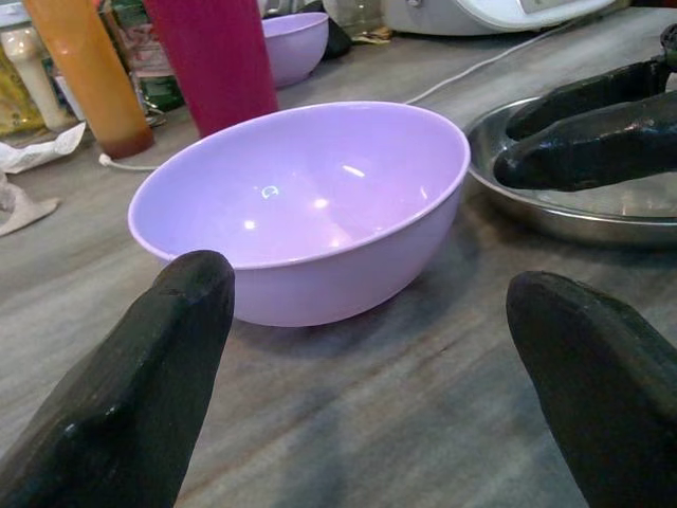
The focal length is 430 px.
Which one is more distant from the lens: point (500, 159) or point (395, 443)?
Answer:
Point (500, 159).
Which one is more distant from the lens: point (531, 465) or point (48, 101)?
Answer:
Point (48, 101).
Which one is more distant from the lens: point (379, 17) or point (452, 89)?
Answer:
Point (379, 17).
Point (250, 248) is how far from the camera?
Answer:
8.8 in.
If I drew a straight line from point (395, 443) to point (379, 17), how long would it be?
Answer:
28.1 in.
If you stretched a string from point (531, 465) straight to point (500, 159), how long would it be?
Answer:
4.3 in.
